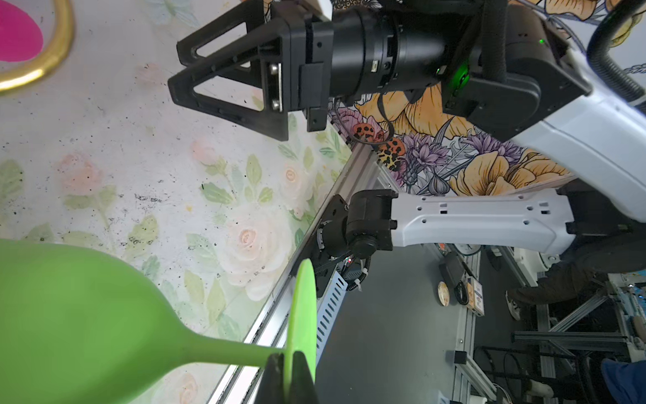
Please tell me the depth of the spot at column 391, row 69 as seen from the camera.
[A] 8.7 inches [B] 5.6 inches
[A] 8.7 inches
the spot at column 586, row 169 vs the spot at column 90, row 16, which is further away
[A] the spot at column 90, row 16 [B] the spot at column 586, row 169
[A] the spot at column 90, row 16
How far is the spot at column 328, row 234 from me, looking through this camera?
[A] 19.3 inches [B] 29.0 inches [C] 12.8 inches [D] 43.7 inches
[A] 19.3 inches
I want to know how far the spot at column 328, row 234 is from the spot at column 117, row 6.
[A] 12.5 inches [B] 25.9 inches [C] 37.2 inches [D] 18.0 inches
[D] 18.0 inches
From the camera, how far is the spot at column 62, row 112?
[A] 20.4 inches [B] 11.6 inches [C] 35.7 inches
[B] 11.6 inches
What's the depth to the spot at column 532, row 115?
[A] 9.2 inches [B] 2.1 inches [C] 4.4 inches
[A] 9.2 inches
